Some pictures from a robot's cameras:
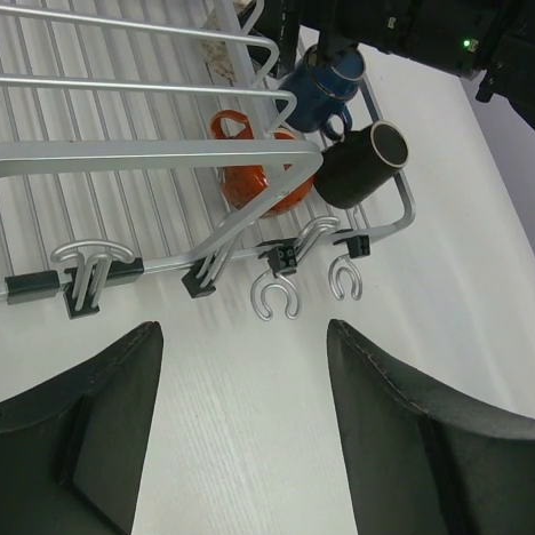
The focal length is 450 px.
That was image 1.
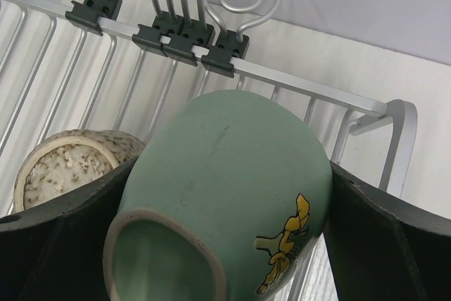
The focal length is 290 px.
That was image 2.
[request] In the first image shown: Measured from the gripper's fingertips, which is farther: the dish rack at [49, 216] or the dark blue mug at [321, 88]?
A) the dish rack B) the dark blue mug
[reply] B
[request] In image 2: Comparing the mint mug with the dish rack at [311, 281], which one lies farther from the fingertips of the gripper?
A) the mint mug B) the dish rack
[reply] B
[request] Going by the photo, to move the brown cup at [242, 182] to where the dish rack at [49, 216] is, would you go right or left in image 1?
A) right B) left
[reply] B
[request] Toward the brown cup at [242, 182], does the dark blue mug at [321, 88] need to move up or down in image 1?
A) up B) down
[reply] B
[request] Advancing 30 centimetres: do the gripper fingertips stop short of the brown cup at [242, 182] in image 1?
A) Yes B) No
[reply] B
